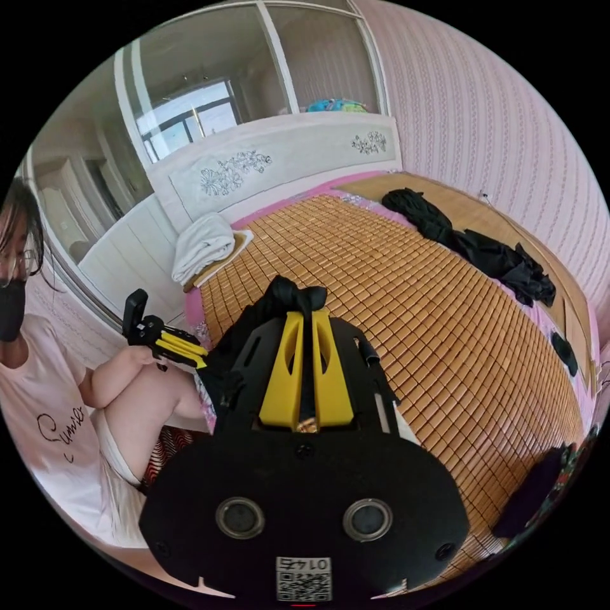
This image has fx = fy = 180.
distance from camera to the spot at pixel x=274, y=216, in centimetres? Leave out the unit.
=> 94.8
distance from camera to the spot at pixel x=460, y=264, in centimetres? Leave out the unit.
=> 50.5
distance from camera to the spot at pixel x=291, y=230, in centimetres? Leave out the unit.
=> 79.7
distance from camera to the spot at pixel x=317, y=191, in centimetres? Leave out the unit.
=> 108.9
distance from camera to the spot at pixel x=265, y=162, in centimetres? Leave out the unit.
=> 87.5
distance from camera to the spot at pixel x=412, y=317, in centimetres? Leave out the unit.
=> 42.9
